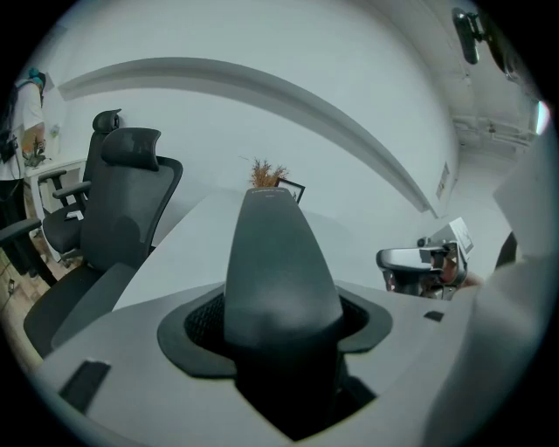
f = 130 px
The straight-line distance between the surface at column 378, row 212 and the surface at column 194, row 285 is 164.2 cm.
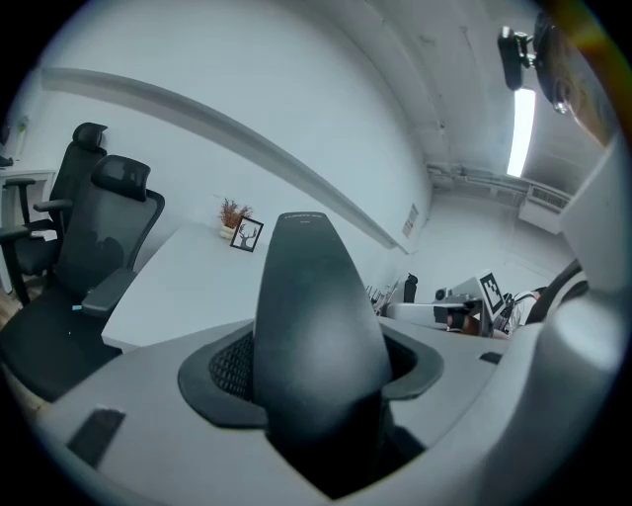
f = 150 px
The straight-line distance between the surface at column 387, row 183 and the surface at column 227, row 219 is 179.4 cm.
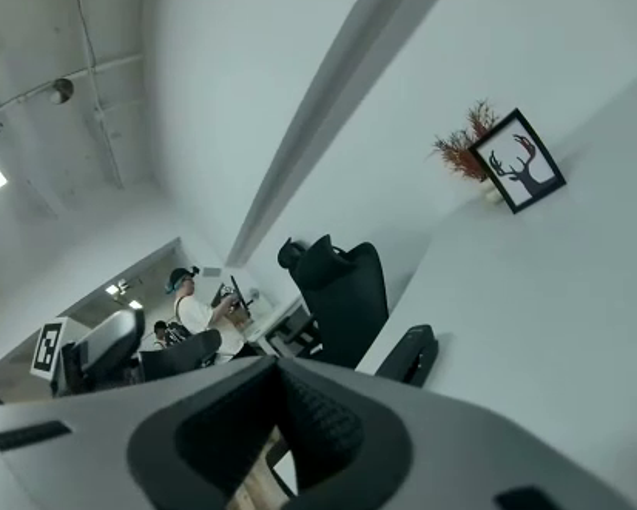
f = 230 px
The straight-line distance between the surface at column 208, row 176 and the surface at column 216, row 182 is 10.5 cm.
